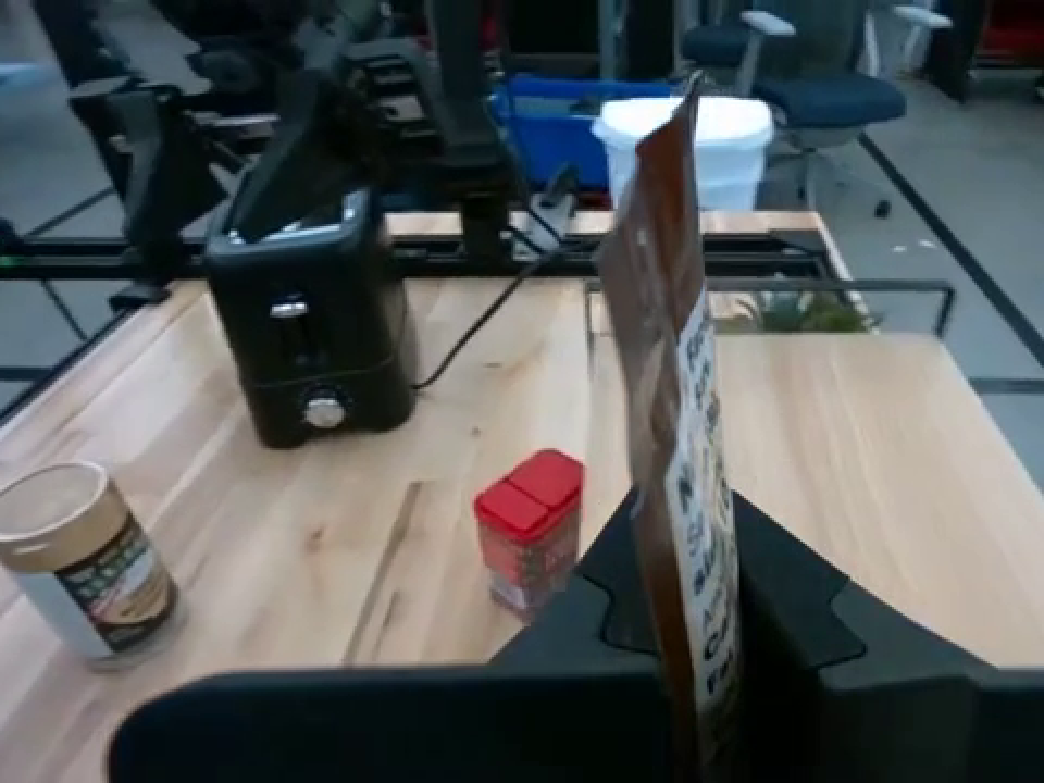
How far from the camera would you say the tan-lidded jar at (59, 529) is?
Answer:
~0.340 m
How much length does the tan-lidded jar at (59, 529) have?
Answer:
~0.120 m
